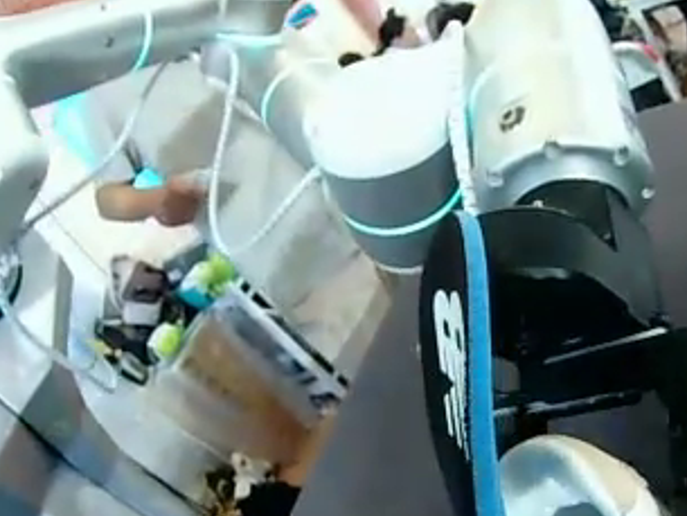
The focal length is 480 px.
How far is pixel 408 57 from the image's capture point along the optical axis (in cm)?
30.2

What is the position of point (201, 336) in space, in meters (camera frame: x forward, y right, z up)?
(1.949, -0.612, -0.298)

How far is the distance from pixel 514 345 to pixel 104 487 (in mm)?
661

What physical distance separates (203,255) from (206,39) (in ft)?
5.450

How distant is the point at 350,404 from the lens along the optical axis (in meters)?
0.489

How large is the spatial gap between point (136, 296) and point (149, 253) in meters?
0.285

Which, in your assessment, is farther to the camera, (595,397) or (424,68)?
(424,68)

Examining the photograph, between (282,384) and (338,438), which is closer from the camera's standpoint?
(338,438)

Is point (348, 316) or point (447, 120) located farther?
point (348, 316)

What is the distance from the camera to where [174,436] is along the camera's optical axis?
7.373 feet

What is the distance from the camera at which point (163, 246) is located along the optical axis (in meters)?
2.361

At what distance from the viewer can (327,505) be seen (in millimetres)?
384

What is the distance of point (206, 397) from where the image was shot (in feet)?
6.363

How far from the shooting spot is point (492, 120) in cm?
23.5

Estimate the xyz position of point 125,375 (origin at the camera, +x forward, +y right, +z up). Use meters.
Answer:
(2.190, -1.136, -0.499)

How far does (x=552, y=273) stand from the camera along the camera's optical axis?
0.137 metres

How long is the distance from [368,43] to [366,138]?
441.7 centimetres
